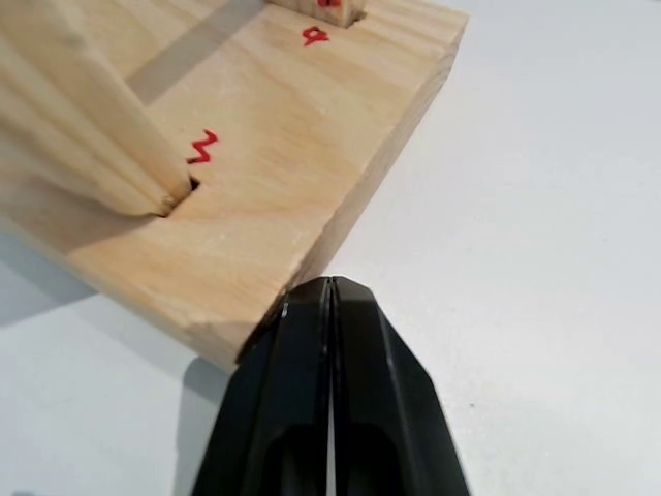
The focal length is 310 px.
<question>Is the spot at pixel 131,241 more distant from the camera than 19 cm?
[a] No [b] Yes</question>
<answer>a</answer>
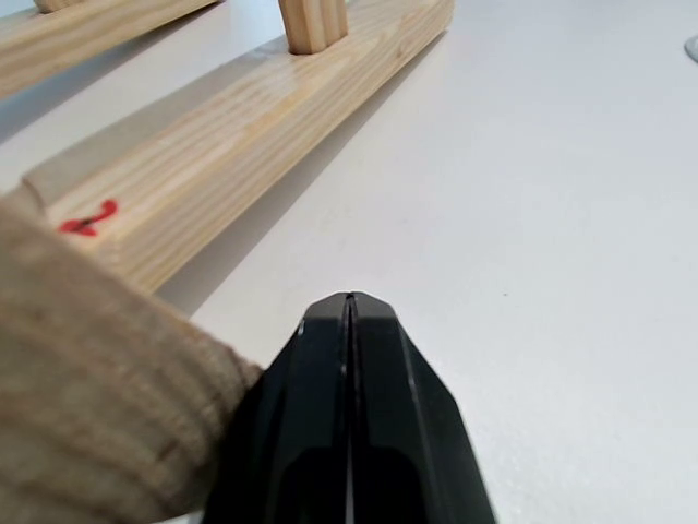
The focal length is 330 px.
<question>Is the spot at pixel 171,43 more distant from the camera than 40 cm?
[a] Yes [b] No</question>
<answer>b</answer>
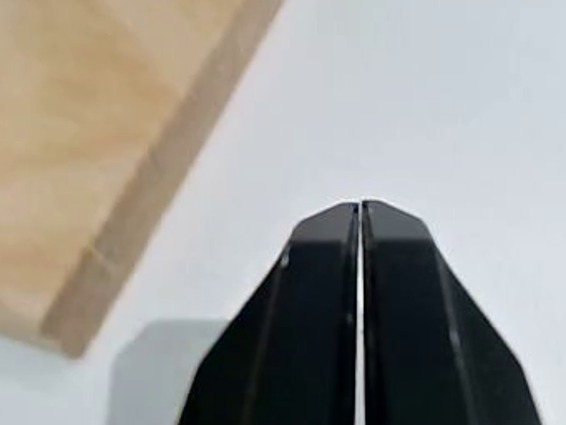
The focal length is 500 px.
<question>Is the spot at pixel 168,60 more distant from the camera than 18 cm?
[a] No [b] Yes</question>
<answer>a</answer>
